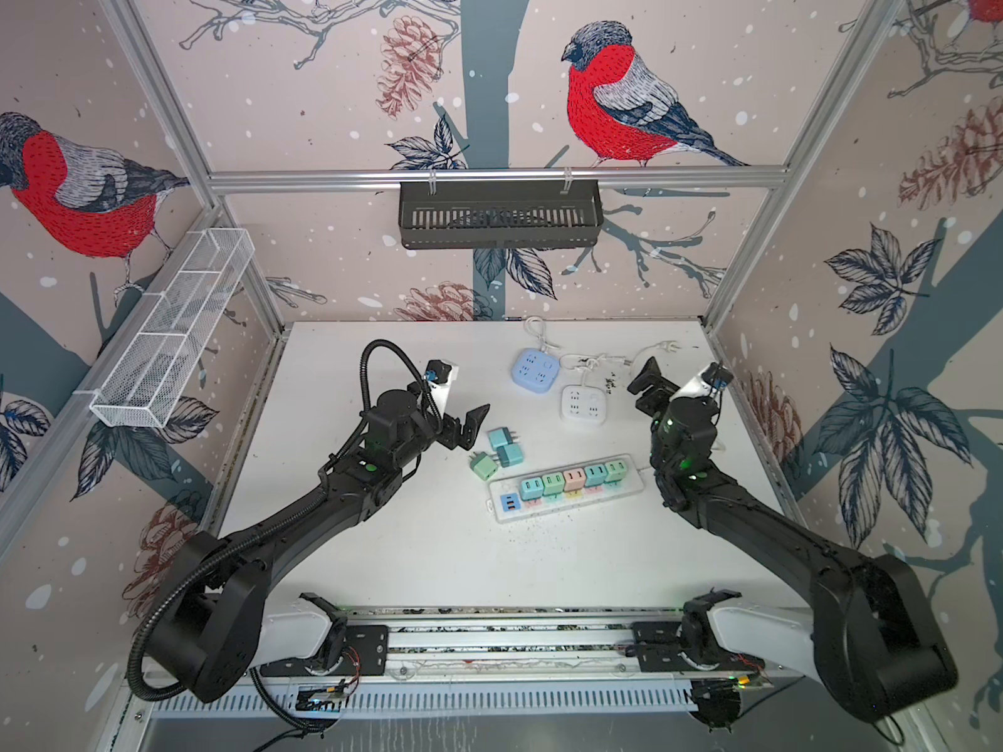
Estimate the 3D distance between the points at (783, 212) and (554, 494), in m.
0.781
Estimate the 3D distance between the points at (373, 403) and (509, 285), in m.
0.664
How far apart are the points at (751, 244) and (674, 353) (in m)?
0.302
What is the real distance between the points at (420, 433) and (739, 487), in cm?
45.3
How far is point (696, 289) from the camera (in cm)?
119.8
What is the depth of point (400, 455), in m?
0.671
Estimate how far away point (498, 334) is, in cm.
122.1
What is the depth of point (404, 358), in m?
0.673
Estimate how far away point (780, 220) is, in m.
0.996
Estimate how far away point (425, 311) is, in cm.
125.1
